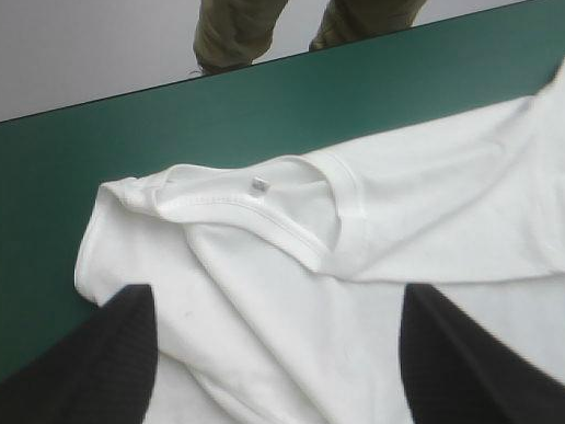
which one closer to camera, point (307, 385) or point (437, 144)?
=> point (307, 385)
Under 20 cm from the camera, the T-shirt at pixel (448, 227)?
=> no
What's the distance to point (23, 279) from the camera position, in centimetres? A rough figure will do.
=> 42 cm
